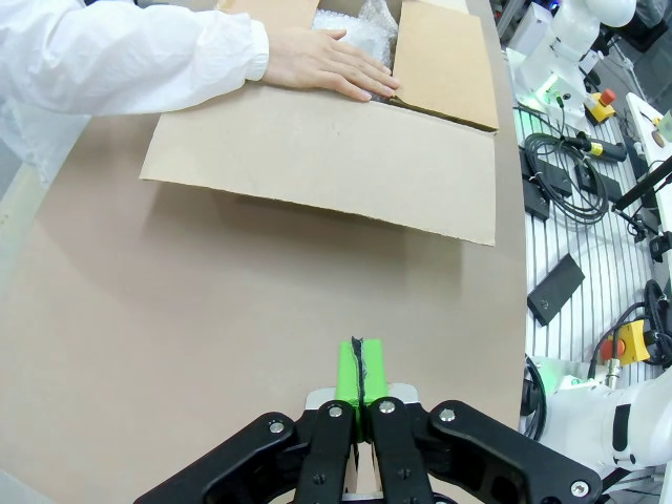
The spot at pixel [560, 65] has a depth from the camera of 70 cm.
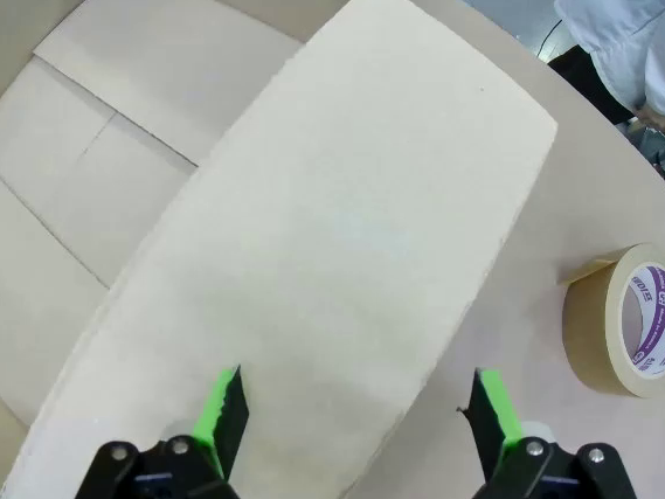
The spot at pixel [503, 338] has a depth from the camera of 26 cm.
